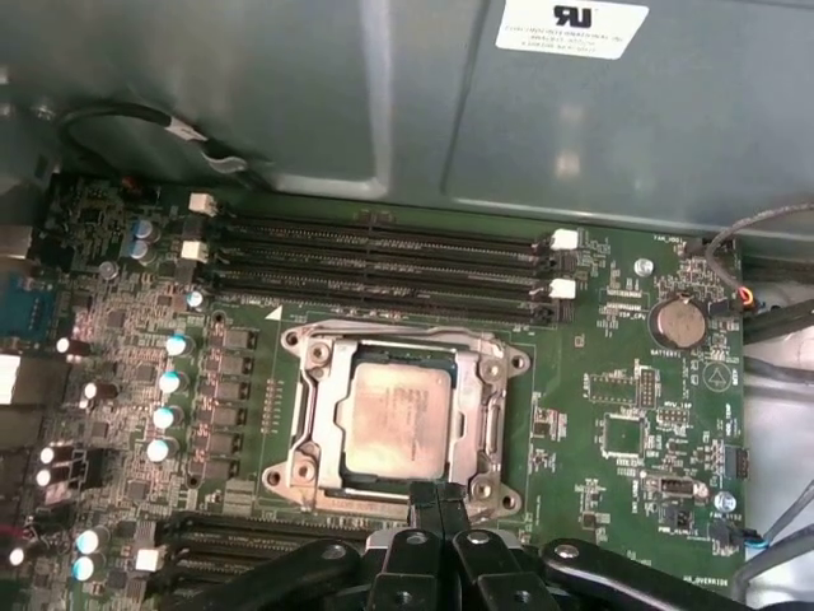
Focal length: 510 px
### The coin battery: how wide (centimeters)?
2.3 centimetres

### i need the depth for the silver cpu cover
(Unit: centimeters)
19.8 centimetres

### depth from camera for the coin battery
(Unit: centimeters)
20.7 centimetres

